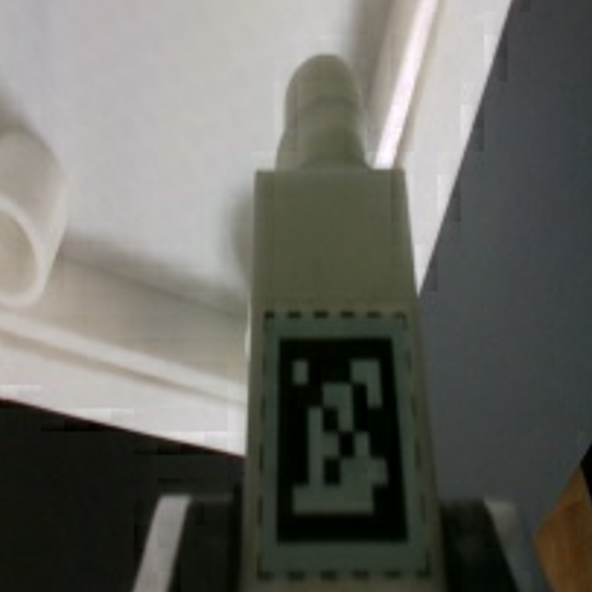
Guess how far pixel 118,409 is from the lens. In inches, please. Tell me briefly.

8.4 inches, roughly.

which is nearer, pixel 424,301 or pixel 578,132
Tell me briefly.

Pixel 578,132, by the look of it.

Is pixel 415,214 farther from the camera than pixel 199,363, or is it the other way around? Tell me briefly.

I'd go with pixel 199,363.

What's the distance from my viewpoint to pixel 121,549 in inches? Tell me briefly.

12.3 inches or so.

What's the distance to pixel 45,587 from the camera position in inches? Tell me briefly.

12.9 inches from the camera.

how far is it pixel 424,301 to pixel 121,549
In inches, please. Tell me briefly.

It's about 8.6 inches.

